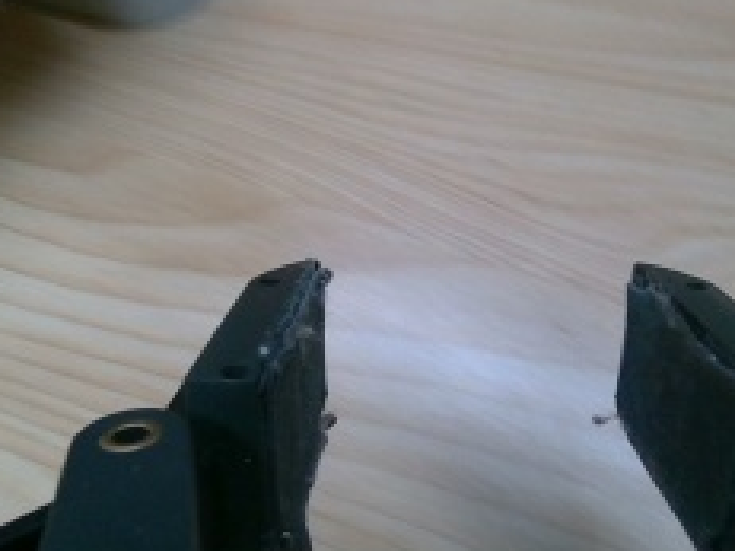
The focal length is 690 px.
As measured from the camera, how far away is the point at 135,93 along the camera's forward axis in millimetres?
221

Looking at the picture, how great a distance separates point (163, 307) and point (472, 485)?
0.283ft

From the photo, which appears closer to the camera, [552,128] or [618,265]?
[618,265]

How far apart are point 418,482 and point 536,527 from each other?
24 millimetres

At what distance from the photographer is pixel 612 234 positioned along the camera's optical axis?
16.0 cm

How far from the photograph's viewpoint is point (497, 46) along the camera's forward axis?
8.03 inches

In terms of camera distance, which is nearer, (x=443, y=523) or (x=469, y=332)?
(x=443, y=523)

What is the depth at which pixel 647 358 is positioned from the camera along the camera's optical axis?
0.310ft

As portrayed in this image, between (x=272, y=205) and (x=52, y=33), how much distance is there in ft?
0.40

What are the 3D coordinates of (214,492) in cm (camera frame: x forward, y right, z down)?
(7.6, -1.6, 2.4)

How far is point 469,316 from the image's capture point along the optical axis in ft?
0.51

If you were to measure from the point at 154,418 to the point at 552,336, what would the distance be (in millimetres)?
97

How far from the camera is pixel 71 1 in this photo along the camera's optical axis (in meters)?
0.25

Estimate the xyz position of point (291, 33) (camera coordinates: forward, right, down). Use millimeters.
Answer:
(224, -24, -77)

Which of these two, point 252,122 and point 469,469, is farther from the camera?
point 252,122

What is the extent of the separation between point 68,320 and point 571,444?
123 mm

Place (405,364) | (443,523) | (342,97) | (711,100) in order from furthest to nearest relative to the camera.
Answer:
(342,97)
(711,100)
(405,364)
(443,523)

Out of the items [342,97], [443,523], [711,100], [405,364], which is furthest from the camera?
[342,97]

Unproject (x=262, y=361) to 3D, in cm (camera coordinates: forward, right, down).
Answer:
(7.8, -1.1, 1.0)

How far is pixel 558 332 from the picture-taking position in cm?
14.8

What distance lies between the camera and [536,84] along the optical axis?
0.19m

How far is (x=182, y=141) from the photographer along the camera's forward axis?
20.4cm

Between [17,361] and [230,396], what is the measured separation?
0.12m
